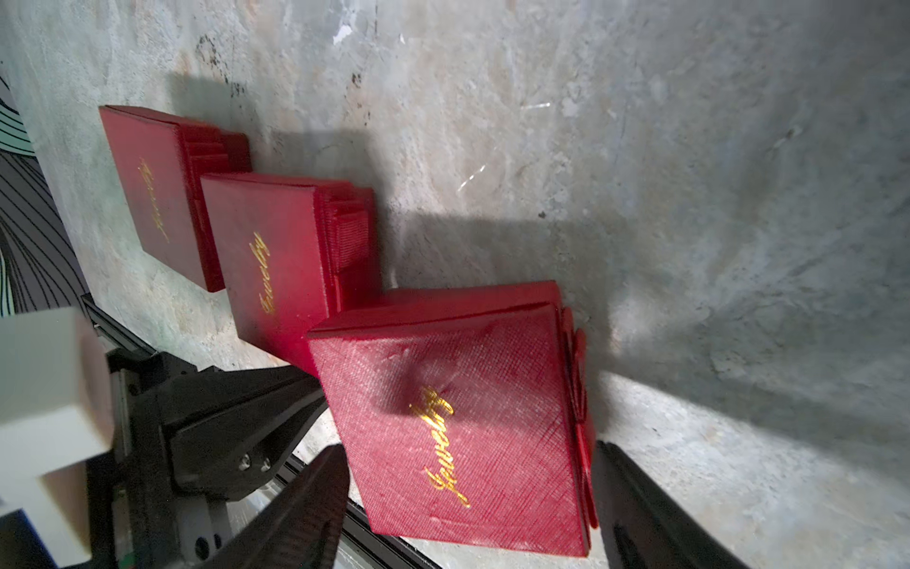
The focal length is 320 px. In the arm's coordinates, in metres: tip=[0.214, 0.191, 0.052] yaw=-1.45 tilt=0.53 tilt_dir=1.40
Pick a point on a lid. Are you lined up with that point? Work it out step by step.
Lid: at (492, 444)
Going straight down, the gripper lands at: (483, 435)
Offset right in the picture: about 0.002 m
Offset up in the picture: about -0.002 m
Picture right, in the arm's axes = (cos(yaw), sin(yaw)) = (cos(-1.45), sin(-1.45)) = (0.121, -0.993)
Picture up, in the arm's axes = (-sin(yaw), cos(yaw)) = (0.993, 0.121)
Move = offset right * picture right + offset up * picture up = 0.002 * (0.121, -0.993) + (-0.002) * (0.993, 0.121) = (-0.002, -0.002) m
New position = tip + move = (0.214, 0.191) + (-0.002, -0.002) = (0.212, 0.189) m
Distance to move = sqrt((-0.002)^2 + (-0.002)^2) = 0.003 m
Lined up (within 0.02 m)? 0.003 < 0.02, so yes
